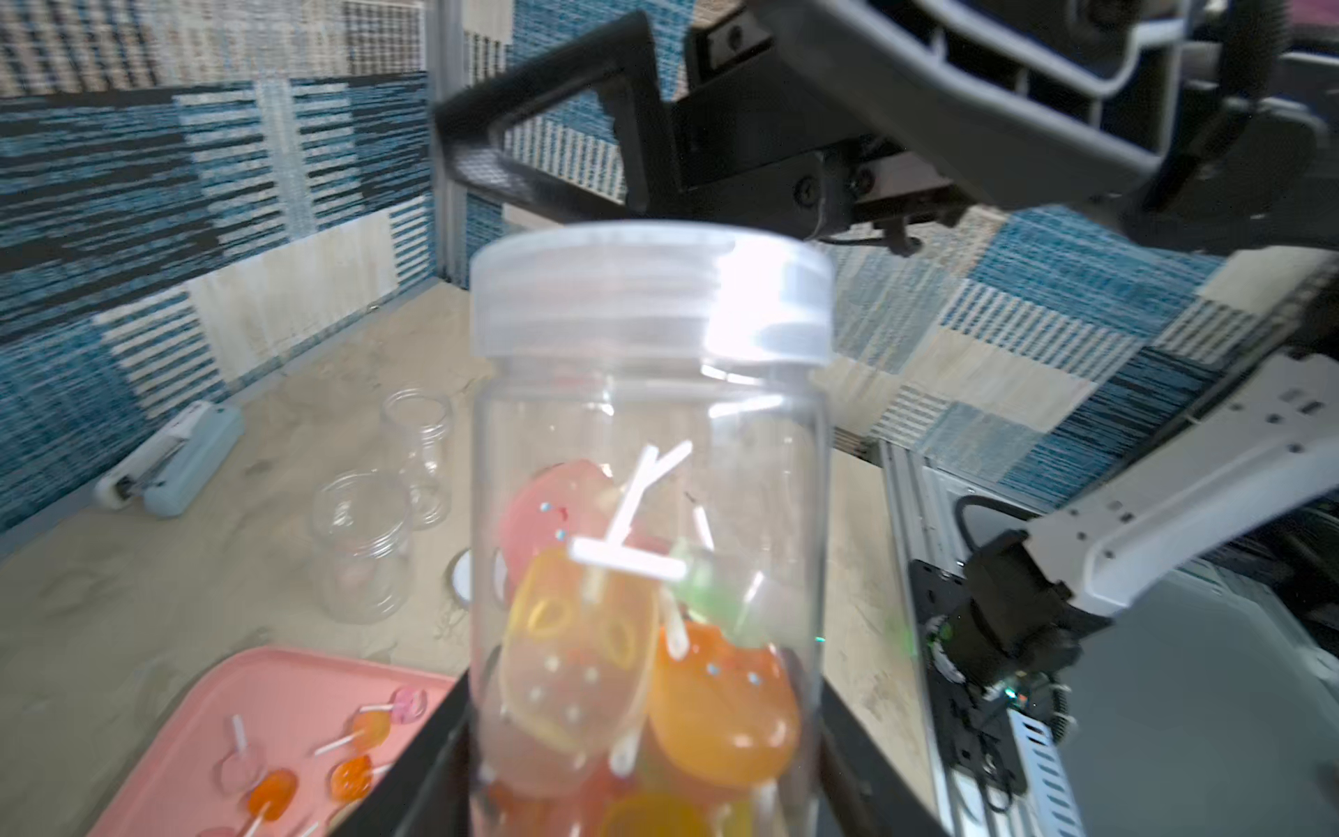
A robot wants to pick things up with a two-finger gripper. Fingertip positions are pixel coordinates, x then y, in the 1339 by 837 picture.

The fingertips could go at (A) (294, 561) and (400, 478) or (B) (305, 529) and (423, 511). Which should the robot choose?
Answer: B

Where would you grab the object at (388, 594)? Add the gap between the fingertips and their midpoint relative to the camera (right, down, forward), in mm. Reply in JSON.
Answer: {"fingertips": [[296, 560], [430, 516]], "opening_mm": 86, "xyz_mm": [-205, 90, 344]}

